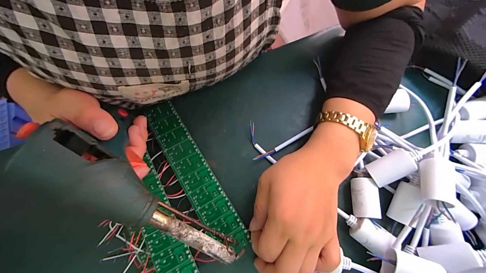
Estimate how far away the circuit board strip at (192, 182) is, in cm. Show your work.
Edges: (154, 106), (238, 248)
Real size ≈ 19.7 cm
Size in pixels = sqrt((238 - 154)^2 + (248 - 106)^2) = 165 px
Focal length ≈ 220 px
Depth = focal length * real size / size in pixels = 220 * 19.7 / 165 = 26.3 cm
